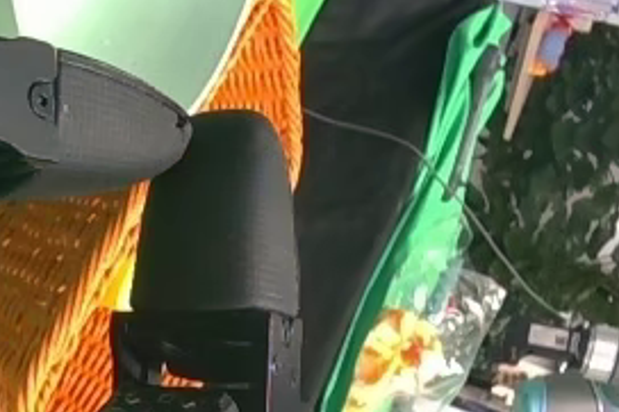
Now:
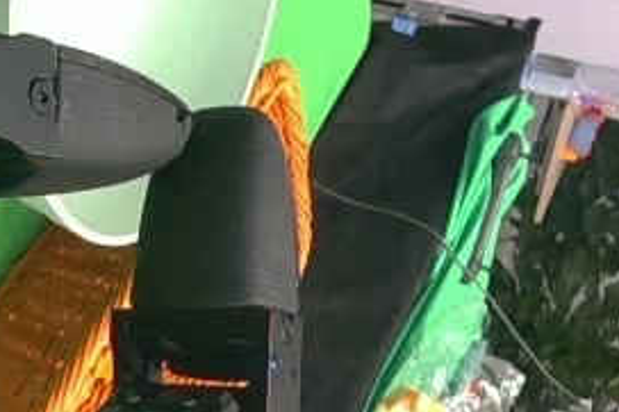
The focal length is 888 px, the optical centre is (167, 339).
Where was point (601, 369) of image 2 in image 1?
[570, 284]
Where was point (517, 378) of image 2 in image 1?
[498, 293]
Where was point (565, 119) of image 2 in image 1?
[534, 32]
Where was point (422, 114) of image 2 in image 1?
[398, 28]
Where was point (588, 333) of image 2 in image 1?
[556, 249]
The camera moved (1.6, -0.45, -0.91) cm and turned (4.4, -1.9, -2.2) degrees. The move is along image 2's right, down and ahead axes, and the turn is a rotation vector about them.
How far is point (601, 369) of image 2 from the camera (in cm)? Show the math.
Match in image 1: (570, 284)
Lens distortion: small
Without the rotation = (570, 284) rotated by (-4.4, 1.9, 2.2) degrees = (606, 368)
Parallax in x = 606 - 601 = 5 px, too small to triangulate
Depth by eye ~ 433.0 cm
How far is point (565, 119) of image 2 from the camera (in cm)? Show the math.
Match in image 1: (534, 32)
Lens distortion: small
Without the rotation = (534, 32) rotated by (-4.4, 1.9, 2.2) degrees = (570, 117)
Parallax in x = 570 - 565 = 5 px, too small to triangulate
Depth by eye ~ 370.4 cm
